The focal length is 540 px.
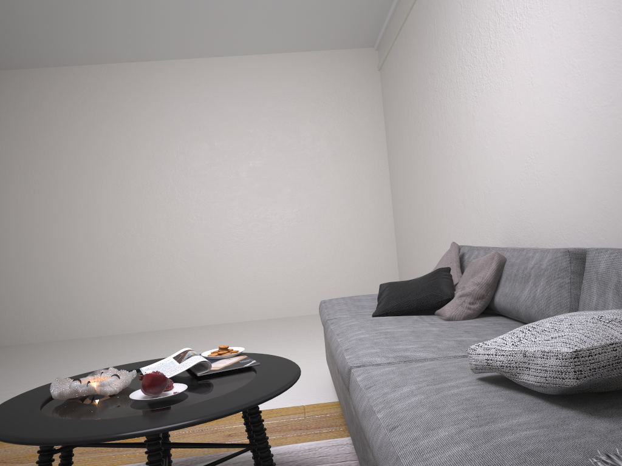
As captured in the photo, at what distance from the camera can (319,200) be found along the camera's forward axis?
6.58 meters

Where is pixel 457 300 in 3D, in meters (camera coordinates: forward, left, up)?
(2.44, -0.57, -0.30)

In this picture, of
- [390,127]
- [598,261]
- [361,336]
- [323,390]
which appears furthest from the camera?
[390,127]

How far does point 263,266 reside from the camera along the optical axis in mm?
6504

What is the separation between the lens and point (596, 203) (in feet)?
7.53

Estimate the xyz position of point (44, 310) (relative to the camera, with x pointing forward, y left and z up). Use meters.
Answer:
(6.29, 3.36, -0.90)

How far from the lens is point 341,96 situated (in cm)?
663

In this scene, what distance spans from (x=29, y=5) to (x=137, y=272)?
2980 millimetres

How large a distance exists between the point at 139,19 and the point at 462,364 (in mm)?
5015

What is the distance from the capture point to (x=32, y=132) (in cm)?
632

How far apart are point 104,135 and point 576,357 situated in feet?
20.8

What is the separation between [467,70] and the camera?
367 cm

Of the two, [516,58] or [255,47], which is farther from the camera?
[255,47]

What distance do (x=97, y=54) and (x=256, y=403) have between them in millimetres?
5807

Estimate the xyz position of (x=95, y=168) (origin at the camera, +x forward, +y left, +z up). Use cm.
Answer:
(637, 281, 77)

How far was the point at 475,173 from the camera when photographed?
12.1ft

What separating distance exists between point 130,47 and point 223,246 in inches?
97.1

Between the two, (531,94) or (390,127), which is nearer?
(531,94)

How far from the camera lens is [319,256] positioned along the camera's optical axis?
6.56 metres

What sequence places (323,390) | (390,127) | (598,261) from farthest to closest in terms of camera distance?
1. (390,127)
2. (323,390)
3. (598,261)

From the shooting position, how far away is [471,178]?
12.4 feet

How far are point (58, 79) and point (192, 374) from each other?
5735 mm

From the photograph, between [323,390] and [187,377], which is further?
[323,390]
